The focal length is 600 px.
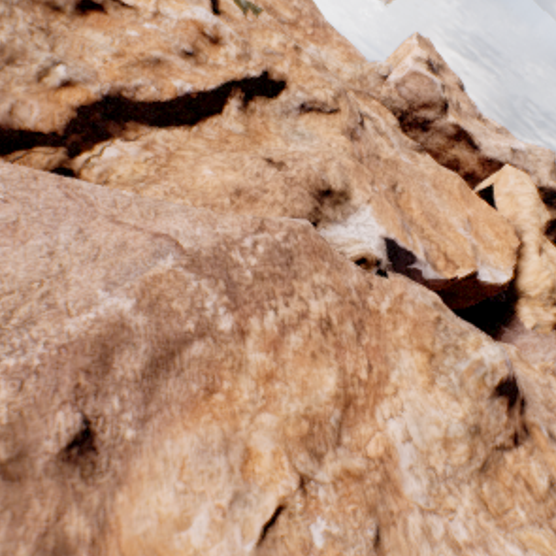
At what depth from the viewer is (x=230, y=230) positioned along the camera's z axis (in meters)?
24.2

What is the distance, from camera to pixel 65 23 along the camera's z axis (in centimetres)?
3120

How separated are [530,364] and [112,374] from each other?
29.1 m

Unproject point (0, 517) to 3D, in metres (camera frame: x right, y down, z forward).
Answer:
(-5.72, 4.94, 14.52)

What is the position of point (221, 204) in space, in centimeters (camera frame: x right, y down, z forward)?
(-241, -351, 2801)

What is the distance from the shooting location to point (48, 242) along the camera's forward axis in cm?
2164

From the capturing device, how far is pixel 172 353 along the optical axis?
758 inches

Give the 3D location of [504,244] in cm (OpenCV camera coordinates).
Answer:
(1830, -281, 4639)

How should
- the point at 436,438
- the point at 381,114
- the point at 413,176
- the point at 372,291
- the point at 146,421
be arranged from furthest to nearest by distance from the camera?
the point at 381,114 → the point at 413,176 → the point at 372,291 → the point at 436,438 → the point at 146,421

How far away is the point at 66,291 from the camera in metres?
19.2

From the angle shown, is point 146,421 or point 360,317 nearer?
point 146,421

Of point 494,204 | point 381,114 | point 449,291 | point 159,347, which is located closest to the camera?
point 159,347

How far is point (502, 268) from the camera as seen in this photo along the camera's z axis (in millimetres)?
43950

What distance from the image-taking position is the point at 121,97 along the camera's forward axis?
2923 centimetres

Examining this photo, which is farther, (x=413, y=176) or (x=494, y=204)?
(x=494, y=204)

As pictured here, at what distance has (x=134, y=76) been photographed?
30.1 m

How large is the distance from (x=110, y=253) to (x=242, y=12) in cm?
3564

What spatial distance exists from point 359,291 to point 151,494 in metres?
13.1

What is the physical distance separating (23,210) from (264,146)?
15622mm

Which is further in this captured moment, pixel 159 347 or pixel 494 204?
pixel 494 204

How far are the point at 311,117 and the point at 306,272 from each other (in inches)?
682

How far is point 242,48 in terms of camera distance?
1462 inches

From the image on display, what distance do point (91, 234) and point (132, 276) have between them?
330 centimetres
